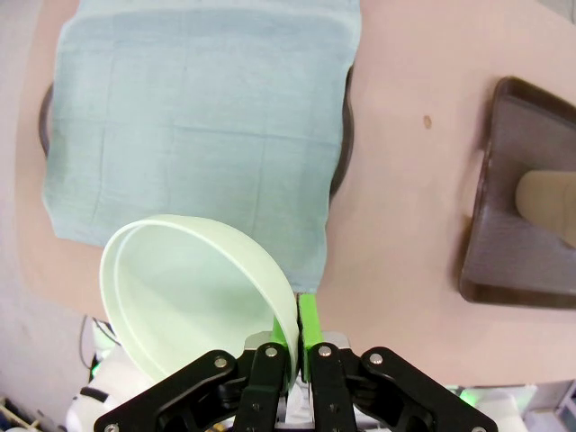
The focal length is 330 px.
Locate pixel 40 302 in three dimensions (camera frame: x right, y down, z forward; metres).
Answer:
(-1.449, 0.472, 1.471)

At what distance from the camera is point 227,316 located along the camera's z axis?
169 mm

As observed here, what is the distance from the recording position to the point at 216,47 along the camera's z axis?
34.1 centimetres

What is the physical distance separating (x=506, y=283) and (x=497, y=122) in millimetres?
217

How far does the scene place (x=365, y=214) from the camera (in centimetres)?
37.8

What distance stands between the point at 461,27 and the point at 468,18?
0.02 metres

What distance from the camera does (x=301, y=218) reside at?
1.204ft

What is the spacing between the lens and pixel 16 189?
0.41 metres

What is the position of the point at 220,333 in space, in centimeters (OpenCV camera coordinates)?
(-3.9, 6.2, 17.3)

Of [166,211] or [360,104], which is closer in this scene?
[360,104]

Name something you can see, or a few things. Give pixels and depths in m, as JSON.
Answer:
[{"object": "mat", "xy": [199, 126], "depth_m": 0.361}, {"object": "bowl", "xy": [193, 288], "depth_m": 0.166}]

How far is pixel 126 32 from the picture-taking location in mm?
335

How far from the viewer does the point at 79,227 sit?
0.39m

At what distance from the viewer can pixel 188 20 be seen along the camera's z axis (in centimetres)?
32.6

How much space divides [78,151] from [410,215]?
0.44 metres

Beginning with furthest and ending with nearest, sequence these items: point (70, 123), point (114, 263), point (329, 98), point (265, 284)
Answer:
point (70, 123) > point (329, 98) > point (114, 263) > point (265, 284)

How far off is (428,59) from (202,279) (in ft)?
1.15

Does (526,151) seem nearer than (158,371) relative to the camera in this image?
No
